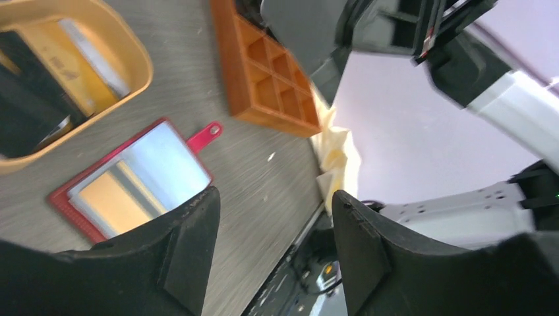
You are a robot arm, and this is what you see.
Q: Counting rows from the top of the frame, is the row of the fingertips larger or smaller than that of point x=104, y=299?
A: smaller
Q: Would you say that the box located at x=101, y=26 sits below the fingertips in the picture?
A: no
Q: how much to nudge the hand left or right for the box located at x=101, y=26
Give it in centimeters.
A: 18.0 cm left
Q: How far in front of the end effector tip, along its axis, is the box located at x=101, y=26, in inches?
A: 8.3 in
